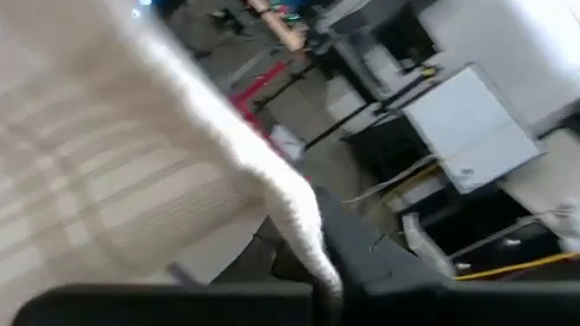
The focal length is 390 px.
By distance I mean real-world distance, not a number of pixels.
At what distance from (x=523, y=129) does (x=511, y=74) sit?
0.595m

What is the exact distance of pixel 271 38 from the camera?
3.045 meters

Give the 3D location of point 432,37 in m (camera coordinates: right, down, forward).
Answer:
(1.063, -0.945, 2.928)

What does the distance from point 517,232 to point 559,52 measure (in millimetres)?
1846

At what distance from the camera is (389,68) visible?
3158 mm

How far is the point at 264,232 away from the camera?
0.251ft

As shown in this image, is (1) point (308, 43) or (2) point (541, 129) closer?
(1) point (308, 43)

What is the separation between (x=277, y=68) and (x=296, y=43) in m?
0.277

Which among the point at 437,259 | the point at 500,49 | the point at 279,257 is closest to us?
the point at 279,257

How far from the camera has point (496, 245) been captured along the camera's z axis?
4031 millimetres

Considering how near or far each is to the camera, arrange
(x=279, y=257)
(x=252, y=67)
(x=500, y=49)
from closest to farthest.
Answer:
(x=279, y=257)
(x=252, y=67)
(x=500, y=49)

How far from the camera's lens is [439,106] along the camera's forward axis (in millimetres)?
4269

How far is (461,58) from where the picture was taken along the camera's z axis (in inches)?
164.97

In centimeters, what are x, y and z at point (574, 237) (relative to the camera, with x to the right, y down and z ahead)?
(252.8, 65.6, 362.8)

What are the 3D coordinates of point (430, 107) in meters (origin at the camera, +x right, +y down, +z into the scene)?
(1.526, -0.607, 4.289)

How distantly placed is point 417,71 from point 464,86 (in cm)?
139.0

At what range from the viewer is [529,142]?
426.5 cm

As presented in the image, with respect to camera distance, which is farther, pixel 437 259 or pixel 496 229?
pixel 496 229

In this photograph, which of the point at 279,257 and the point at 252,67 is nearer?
the point at 279,257

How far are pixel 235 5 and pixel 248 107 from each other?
0.815 meters

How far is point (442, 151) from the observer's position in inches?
176.09

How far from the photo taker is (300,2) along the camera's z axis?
297.0cm

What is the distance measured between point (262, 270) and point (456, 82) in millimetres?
4522
